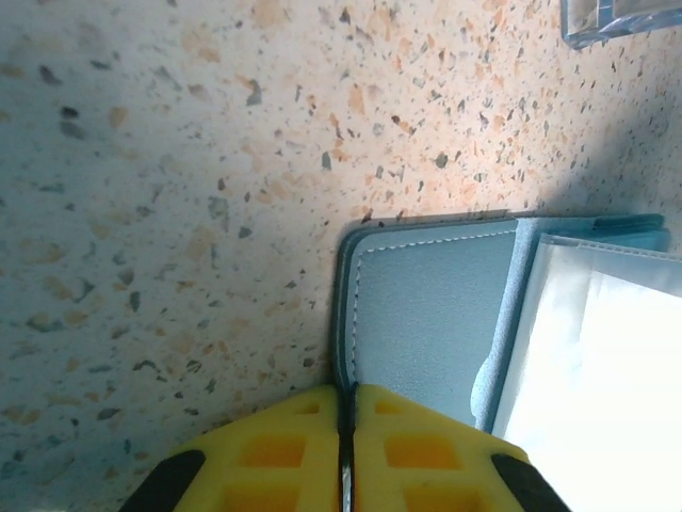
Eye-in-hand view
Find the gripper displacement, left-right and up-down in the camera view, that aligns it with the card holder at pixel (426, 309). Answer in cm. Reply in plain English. The move is 1.9 cm right and 1.6 cm up.
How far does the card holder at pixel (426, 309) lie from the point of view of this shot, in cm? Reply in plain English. About 10.0 cm from the camera.
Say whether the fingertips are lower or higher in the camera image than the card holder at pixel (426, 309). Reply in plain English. In the camera image, the fingertips appear lower than the card holder at pixel (426, 309).
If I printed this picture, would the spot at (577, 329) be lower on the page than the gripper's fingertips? No.
